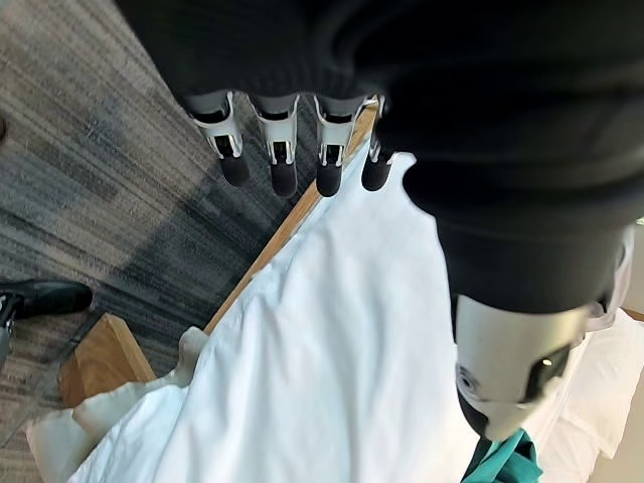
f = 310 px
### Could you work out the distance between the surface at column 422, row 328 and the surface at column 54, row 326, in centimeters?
64.1

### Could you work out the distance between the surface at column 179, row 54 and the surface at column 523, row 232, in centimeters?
8.4

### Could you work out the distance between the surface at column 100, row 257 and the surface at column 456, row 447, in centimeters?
63.9

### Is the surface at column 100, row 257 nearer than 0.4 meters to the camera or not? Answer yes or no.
No

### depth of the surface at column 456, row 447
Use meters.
0.254

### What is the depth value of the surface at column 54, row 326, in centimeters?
56.0

